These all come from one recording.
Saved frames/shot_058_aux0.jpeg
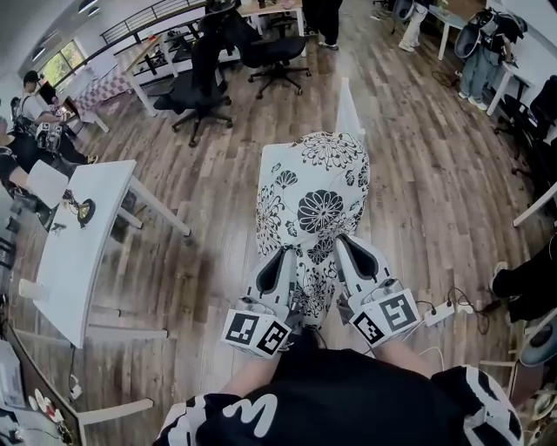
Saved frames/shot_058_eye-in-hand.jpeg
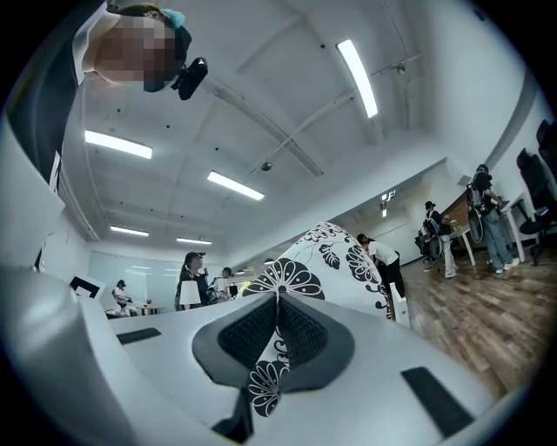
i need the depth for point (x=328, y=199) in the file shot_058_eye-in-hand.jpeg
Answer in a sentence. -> The camera's distance to point (x=328, y=199) in the file shot_058_eye-in-hand.jpeg comes out to 2.98 metres.
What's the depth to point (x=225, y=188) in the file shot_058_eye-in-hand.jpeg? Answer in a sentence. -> As far as I can tell, point (x=225, y=188) in the file shot_058_eye-in-hand.jpeg is 3.29 metres from the camera.
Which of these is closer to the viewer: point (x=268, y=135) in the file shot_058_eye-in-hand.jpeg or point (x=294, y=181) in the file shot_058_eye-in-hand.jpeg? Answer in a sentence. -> Comparing point (x=268, y=135) in the file shot_058_eye-in-hand.jpeg with point (x=294, y=181) in the file shot_058_eye-in-hand.jpeg, the nearer to the camera is point (x=268, y=135) in the file shot_058_eye-in-hand.jpeg.
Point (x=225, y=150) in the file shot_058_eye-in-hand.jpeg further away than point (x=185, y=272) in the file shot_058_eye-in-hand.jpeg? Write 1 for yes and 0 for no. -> 1
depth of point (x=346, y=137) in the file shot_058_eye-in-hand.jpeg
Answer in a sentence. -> Point (x=346, y=137) in the file shot_058_eye-in-hand.jpeg has a depth from the camera of 2.33 metres.
